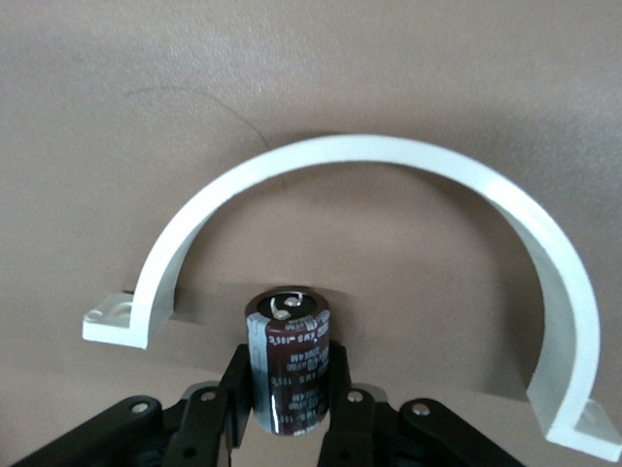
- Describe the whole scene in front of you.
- A white arch-shaped bracket with a flat foot at each end lies on a plain beige surface. In front of it, a dark cylindrical capacitor with printed text and metal terminals on top is between my black gripper fingers.
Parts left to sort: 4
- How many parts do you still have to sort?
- I still have 4 parts to sort.
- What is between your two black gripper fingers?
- A dark brown cylindrical capacitor is between my gripper fingers.
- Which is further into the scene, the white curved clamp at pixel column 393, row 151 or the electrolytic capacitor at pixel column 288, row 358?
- The electrolytic capacitor.
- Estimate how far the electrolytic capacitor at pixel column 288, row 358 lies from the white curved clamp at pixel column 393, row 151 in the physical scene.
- 7.6 cm.
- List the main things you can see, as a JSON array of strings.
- ["white curved clamp", "capacitor", "black gripper fingers", "beige surface"]
